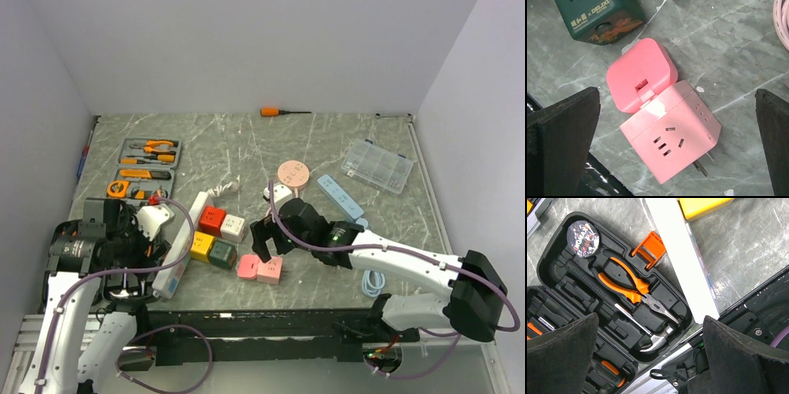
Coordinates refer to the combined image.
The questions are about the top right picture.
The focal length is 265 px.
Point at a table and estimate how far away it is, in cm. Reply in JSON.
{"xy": [752, 43], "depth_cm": 25.4}
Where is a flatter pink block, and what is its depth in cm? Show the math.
Pixel: (641, 75)
Edge pixels: (611, 95), (668, 53)
Size in the image = sqrt((668 - 611)**2 + (95 - 53)**2) = 71 px
True size ~ 6.8 cm
Distance from the camera = focal length * true size / size in the image = 265 * 6.8 / 71 = 25.4 cm
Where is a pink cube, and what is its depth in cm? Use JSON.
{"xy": [671, 131], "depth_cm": 20.9}
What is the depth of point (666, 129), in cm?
21.0
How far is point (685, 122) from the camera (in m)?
0.207
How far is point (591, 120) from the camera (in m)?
0.136
